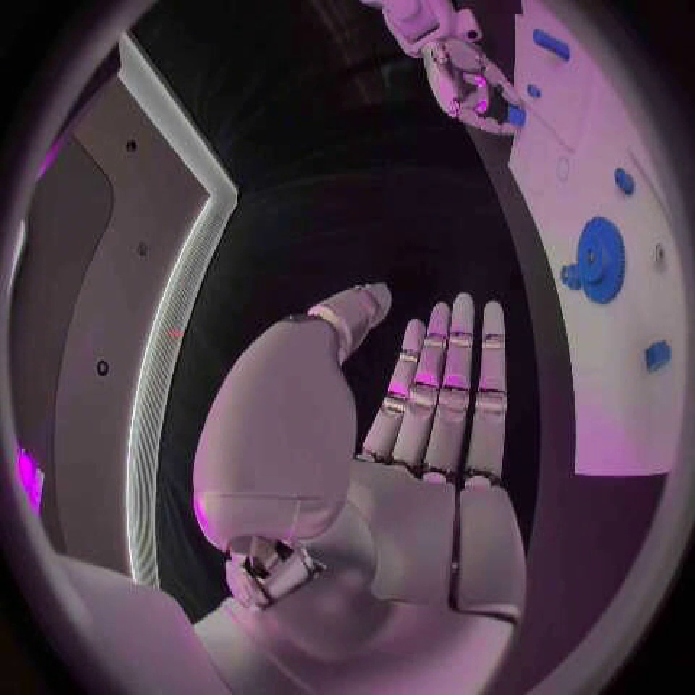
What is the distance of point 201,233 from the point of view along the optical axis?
1075mm

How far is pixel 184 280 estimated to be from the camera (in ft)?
3.304
